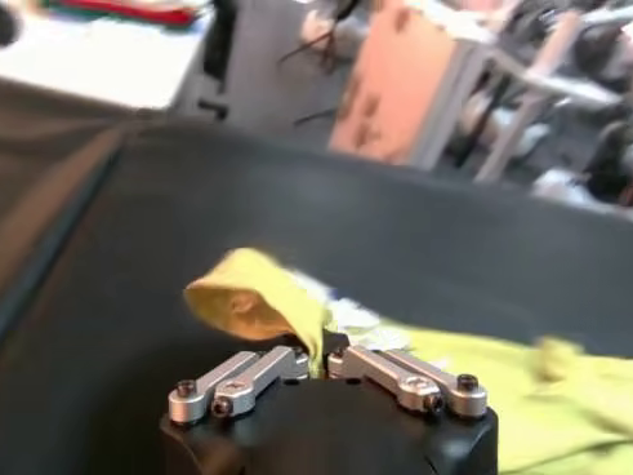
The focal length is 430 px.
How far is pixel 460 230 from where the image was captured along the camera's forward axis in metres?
0.559

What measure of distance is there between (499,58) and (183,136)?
4.433 feet

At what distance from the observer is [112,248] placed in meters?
0.369

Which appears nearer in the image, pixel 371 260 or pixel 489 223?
pixel 371 260

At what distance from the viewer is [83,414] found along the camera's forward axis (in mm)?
263

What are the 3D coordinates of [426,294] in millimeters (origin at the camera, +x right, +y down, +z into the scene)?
(114, 60, 447)

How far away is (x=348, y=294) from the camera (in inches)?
16.30

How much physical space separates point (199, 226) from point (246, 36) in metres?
3.464

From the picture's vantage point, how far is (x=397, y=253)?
0.485 meters

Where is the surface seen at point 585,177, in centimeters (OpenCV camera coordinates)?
(141.3, -31.4, 227.2)

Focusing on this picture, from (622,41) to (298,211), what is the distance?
491.8 cm

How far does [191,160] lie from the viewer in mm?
502

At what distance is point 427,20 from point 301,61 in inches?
89.01

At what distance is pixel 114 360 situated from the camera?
295mm

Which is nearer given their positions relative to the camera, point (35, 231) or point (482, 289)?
point (35, 231)

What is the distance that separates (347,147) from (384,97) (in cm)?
37.3

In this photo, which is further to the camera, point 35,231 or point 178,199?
point 178,199

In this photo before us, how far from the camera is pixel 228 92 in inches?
100.89

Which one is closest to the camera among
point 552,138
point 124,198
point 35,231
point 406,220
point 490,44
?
point 35,231

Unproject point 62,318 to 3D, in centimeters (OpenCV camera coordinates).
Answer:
(-19.0, 6.0, 30.5)

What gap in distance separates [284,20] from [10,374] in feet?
14.512

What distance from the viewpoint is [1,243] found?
0.339 m

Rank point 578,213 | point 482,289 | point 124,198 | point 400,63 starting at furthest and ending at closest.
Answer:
point 400,63
point 578,213
point 482,289
point 124,198
